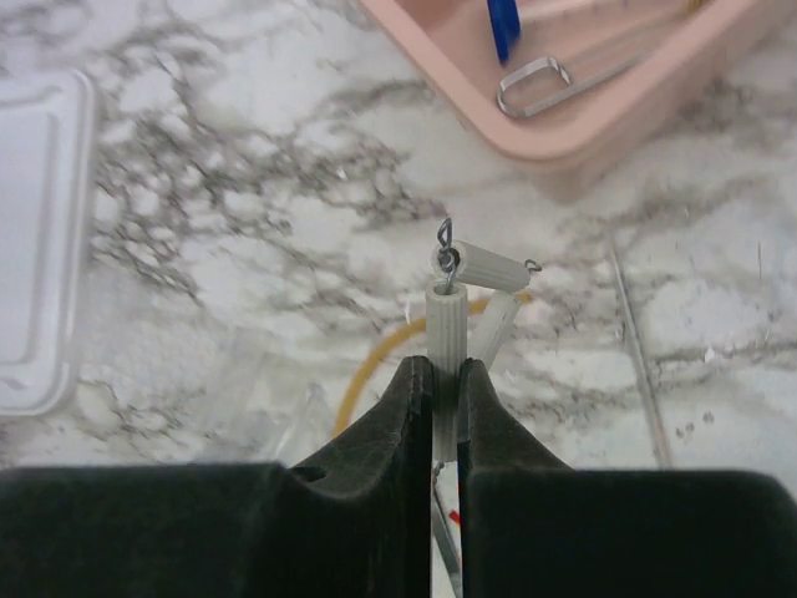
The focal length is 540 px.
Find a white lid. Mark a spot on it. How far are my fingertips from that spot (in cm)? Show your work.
Where the fingertips would meet: pixel (450, 371), depth ≈ 14.9 cm
White lid: pixel (16, 125), depth ≈ 46.0 cm
Ahead = object depth - fingertip depth = 46.0 - 14.9 = 31.1 cm
Right of the fingertips ≈ -38.5 cm
Down from the fingertips ≈ -17.1 cm
Total distance = √(ahead² + right² + down²) = √(31.1² + (-38.5)² + (-17.1)²) = 52.4 cm
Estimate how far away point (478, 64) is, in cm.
37.2
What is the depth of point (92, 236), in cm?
44.3
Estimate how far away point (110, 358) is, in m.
0.422
